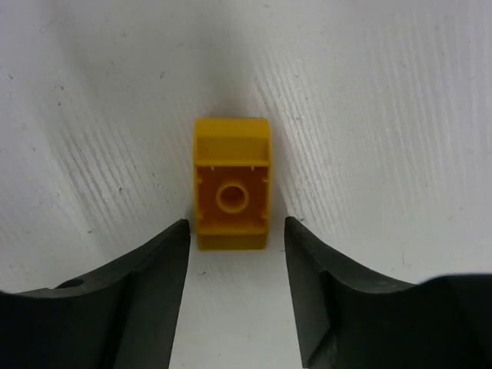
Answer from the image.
Question: I'd like to know the width of the small orange lego.
Answer: 3.1cm

Question: How long is the small orange lego in reality?
Answer: 5.8cm

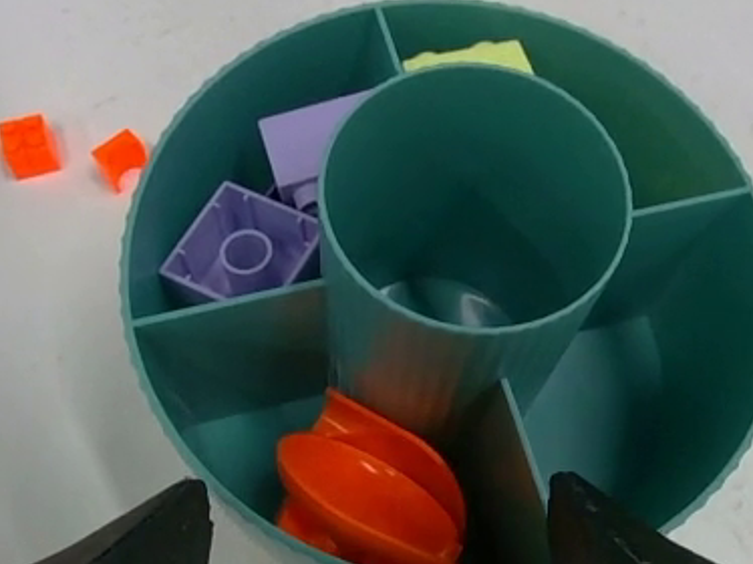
Question: I'd like to know the width of the orange two-stud brick at (29, 150).
Answer: 1.8cm

